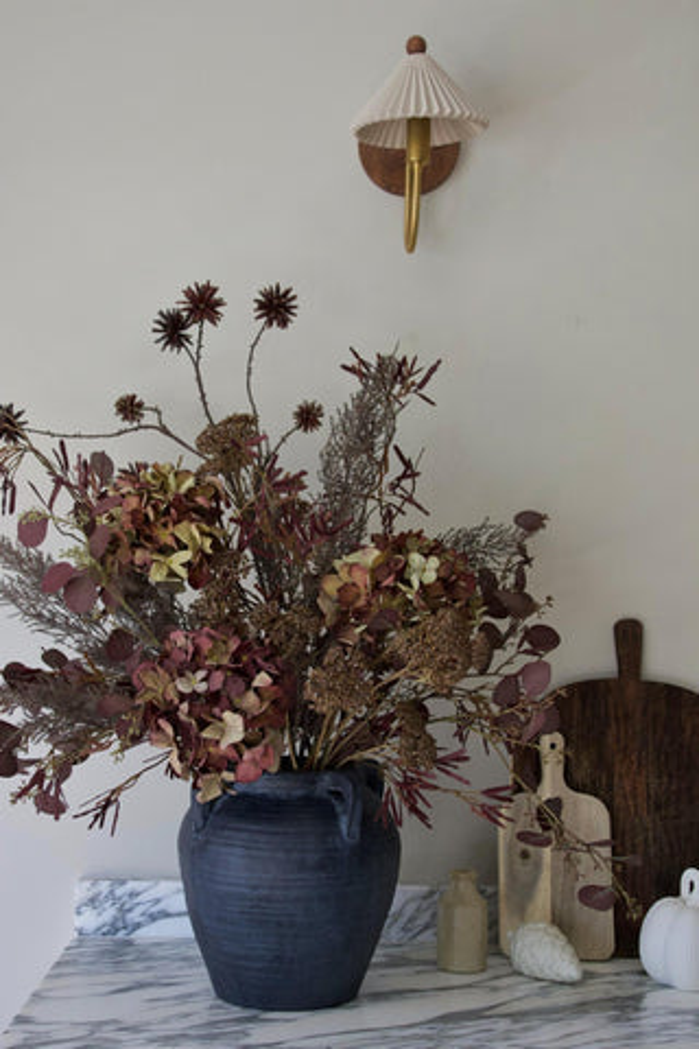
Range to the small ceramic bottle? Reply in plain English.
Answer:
Maybe 2.7 metres.
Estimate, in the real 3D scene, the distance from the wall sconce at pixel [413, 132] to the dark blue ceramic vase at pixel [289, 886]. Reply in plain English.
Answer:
Just about 1.1 metres.
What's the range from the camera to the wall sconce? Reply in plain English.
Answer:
Around 2.8 metres.
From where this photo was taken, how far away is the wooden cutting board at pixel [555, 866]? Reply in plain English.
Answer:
2.8 metres.
